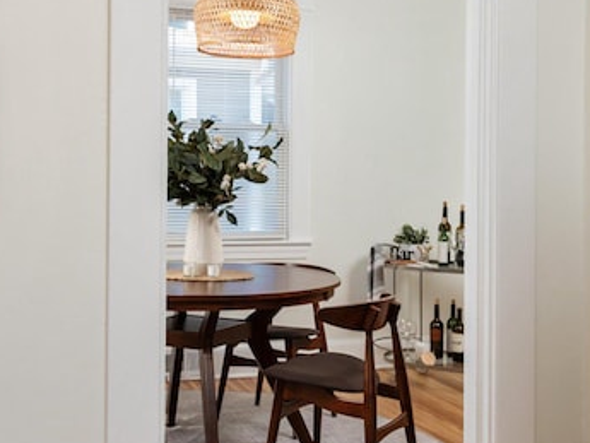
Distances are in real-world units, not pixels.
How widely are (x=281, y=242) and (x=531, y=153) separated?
10.5 feet

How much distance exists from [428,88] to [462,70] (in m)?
0.30

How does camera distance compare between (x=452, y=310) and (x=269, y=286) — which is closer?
(x=269, y=286)

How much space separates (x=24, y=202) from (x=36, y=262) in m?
0.13

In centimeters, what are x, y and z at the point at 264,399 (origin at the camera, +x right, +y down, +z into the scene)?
(-19, 108, 455)

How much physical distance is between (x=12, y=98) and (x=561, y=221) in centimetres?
145

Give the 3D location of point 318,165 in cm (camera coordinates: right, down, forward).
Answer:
(16, -39, 527)

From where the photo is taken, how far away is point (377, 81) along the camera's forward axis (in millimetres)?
5424

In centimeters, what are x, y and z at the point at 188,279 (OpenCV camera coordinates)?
(-46, 25, 321)

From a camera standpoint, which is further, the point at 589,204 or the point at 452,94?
the point at 452,94

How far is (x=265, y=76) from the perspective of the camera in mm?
5218

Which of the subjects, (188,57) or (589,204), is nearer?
(589,204)

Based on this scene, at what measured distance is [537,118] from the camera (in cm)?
207

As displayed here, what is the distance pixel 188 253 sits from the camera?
3336mm

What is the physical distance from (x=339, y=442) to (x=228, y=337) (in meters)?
0.93

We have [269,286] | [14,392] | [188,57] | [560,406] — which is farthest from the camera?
[188,57]

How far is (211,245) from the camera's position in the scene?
331cm

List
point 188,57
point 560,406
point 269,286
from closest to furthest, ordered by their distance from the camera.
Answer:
point 560,406 → point 269,286 → point 188,57

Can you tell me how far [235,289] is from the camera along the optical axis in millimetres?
2929

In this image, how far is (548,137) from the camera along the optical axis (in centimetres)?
209

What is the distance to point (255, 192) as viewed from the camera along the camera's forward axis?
17.0ft

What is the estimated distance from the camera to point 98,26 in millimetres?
1565

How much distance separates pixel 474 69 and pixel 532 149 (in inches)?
10.5
